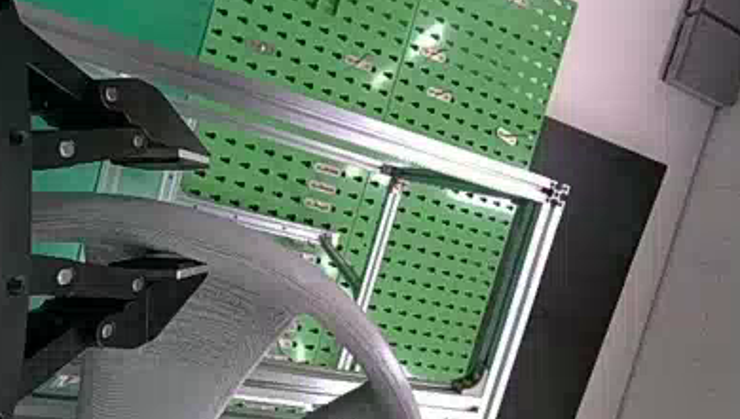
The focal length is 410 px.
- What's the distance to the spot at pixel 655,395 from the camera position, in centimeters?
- 162.3 cm
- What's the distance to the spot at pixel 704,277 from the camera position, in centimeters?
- 156.7 cm
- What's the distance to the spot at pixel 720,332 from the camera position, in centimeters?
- 148.8 cm
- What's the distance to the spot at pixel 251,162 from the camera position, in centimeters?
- 106.7 cm
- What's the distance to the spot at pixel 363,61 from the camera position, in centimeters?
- 112.2 cm
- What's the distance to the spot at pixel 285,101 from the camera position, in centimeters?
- 25.9 cm
